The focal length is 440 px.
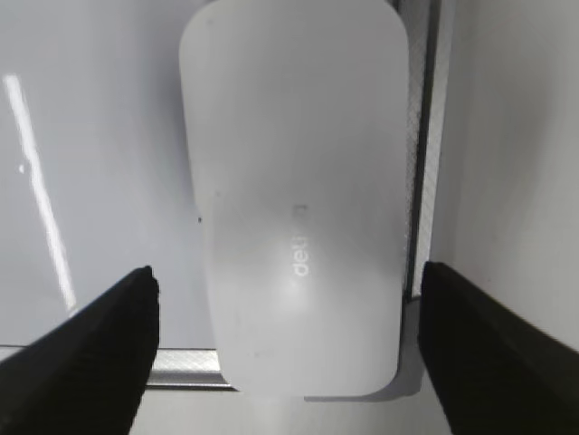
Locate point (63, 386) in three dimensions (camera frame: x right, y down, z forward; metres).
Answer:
(-0.037, 0.030, 0.073)

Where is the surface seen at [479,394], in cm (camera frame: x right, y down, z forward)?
(3.7, 3.8, 8.7)

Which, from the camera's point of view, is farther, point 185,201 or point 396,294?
point 185,201

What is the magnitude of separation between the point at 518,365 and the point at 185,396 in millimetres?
179

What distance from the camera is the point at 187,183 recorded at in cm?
17.0

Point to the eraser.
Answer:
(298, 181)

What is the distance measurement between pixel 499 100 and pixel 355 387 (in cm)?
11.7

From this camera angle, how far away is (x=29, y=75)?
6.31 inches

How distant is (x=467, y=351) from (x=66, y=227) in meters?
0.155

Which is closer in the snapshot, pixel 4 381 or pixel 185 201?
pixel 4 381

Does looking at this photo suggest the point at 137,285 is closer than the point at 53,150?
Yes

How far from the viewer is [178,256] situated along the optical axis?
0.181 m

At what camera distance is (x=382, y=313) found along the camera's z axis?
0.496ft

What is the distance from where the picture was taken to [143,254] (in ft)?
0.595

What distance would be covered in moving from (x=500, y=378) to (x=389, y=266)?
6.8 cm

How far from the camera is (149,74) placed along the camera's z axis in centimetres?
15.8

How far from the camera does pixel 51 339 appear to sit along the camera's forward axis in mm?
84

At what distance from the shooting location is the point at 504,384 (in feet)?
0.253
